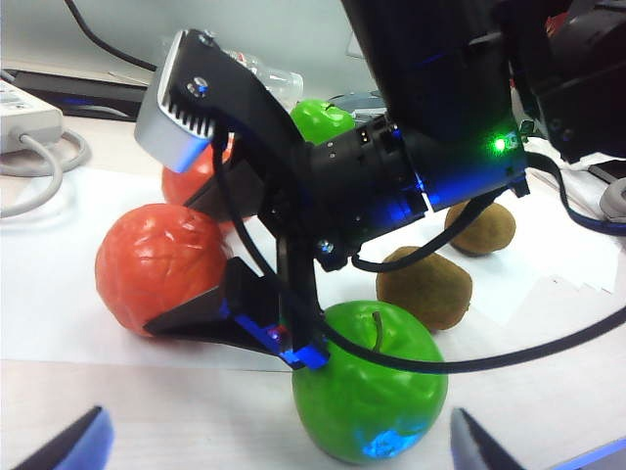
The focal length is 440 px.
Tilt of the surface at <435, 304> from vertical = 17 deg
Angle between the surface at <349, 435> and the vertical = 0 deg
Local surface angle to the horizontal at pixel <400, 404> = 52 deg
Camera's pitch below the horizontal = 33 deg
